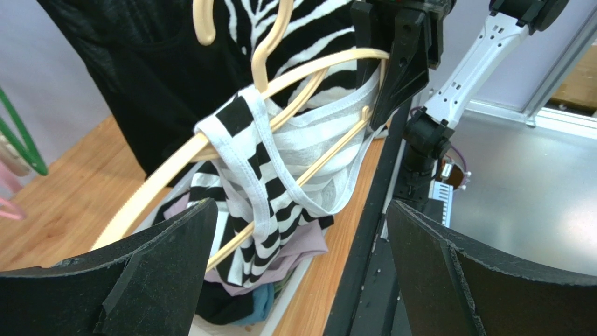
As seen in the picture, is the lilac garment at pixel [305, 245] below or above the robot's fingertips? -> below
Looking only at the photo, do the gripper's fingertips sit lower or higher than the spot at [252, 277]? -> higher
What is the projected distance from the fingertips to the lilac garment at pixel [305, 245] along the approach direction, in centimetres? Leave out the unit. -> 11.5
